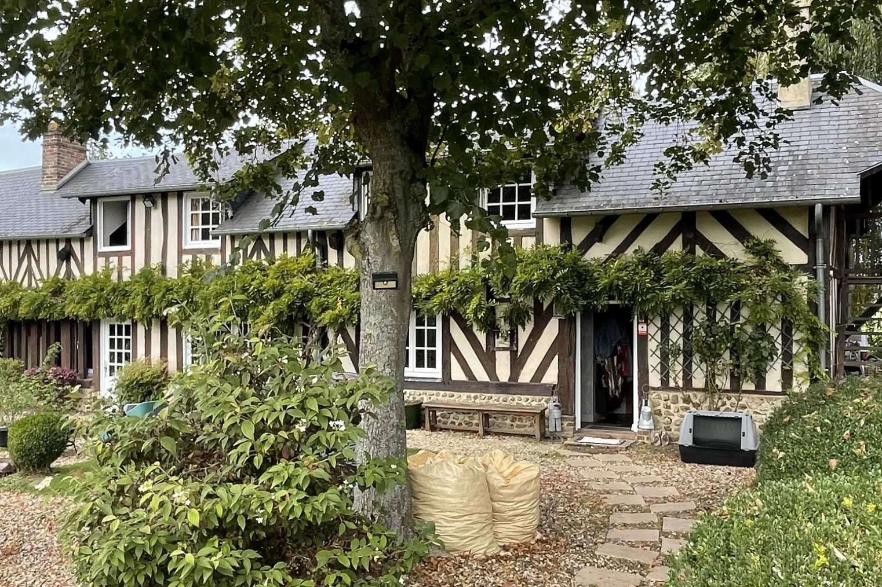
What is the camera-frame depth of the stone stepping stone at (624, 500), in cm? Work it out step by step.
Edges: (604, 499), (644, 499)
Real size across the line of sight ≈ 37.4 cm
Apparent size = 644 - 604 = 40 px
Focal length ≈ 720 px
Depth = focal length * real size / apparent size = 720 * 37.4 / 40 = 673.2 cm
